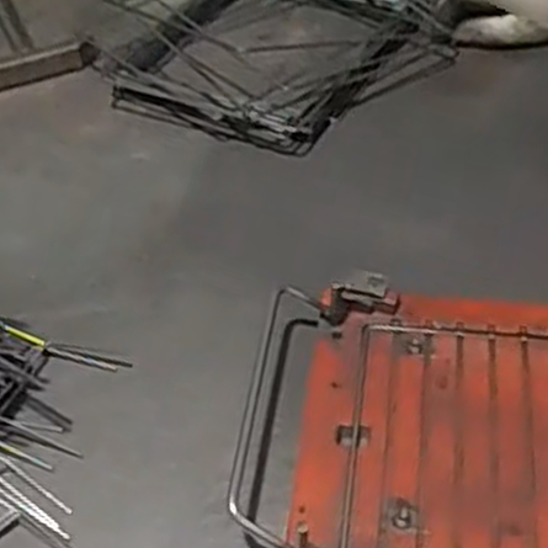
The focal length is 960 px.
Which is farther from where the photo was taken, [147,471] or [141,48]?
[141,48]

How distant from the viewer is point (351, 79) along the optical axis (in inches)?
32.86

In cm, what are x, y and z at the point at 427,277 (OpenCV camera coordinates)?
(11.0, 0.3, 68.9)

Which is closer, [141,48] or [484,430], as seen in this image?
[484,430]

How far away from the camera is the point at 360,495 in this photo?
52.8 cm

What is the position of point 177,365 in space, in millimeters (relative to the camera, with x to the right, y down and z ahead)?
(-62, 59, 622)

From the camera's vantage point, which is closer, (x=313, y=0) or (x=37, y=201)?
(x=37, y=201)

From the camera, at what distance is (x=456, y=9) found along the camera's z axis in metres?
0.894

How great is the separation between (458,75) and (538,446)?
0.427m

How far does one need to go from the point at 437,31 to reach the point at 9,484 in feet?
1.914

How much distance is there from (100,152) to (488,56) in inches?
14.14

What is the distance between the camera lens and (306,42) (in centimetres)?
89.8

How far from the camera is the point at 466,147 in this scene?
793 millimetres

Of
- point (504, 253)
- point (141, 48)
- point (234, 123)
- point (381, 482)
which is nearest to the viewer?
point (381, 482)

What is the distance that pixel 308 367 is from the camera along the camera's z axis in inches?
24.04

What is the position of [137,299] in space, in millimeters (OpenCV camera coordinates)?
(-95, 18, 670)

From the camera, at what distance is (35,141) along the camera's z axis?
0.811 m

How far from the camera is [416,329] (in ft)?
2.035

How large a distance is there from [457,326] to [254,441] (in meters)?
0.155

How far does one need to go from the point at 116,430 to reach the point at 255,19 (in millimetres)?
496

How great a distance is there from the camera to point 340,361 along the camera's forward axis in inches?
23.73

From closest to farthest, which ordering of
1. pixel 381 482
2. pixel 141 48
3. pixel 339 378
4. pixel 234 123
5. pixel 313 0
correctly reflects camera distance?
pixel 381 482
pixel 339 378
pixel 234 123
pixel 141 48
pixel 313 0

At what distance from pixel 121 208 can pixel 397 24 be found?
1.092 feet
